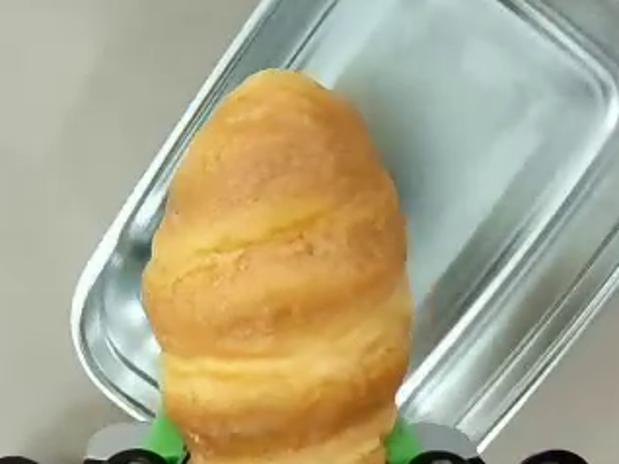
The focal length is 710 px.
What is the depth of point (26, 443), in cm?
27.9
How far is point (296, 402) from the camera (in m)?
0.099
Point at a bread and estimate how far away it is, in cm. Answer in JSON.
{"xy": [277, 279], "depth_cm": 9.9}
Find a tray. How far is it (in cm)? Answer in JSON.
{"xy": [536, 110], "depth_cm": 23.0}
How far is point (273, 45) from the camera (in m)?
0.211
